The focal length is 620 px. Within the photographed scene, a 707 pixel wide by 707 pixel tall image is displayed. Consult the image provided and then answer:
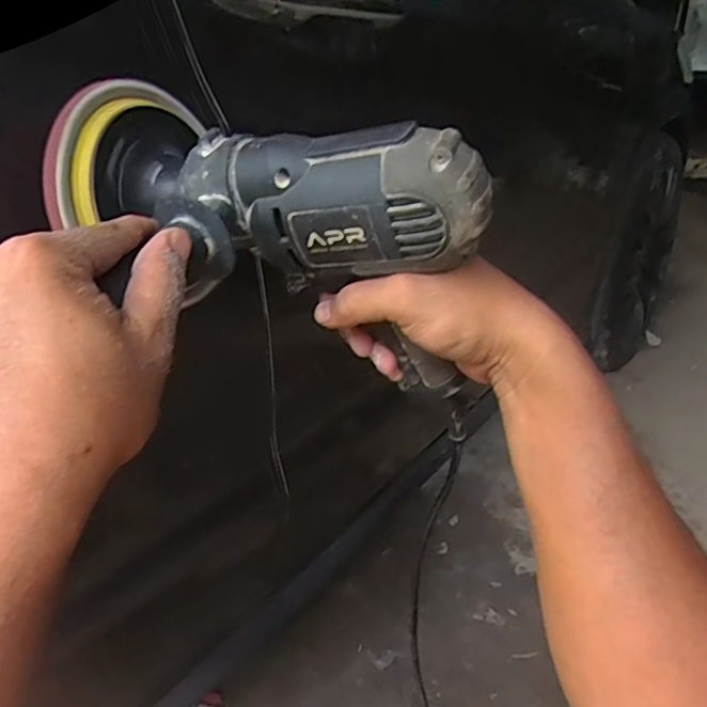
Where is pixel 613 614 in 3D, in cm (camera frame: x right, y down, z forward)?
(13.0, 13.1, 31.2)

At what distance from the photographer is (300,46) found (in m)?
0.552

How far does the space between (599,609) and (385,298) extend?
19.3 cm

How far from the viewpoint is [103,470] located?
224 mm

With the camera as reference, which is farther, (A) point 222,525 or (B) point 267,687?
(A) point 222,525

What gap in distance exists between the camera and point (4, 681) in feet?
0.581

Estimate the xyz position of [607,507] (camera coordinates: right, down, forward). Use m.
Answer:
(0.128, 0.078, 0.314)

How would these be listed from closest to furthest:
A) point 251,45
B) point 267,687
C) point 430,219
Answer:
point 430,219
point 251,45
point 267,687

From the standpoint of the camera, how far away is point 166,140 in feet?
1.250

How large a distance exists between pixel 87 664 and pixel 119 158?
2.998ft

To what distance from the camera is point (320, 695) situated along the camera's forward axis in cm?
99.8

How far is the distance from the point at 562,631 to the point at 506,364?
14.6 cm

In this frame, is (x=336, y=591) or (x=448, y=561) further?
(x=448, y=561)

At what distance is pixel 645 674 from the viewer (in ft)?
0.995

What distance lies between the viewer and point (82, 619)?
1.019 metres

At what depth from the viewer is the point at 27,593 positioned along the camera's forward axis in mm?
187

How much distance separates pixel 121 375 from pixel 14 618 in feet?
0.283

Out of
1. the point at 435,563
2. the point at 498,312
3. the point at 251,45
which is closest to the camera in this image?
the point at 498,312

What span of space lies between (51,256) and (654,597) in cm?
31.1

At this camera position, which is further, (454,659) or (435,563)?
(435,563)

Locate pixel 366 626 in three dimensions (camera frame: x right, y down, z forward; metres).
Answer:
(0.024, 0.483, 1.102)

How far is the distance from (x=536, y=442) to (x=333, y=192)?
174 mm

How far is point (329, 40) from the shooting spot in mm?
564
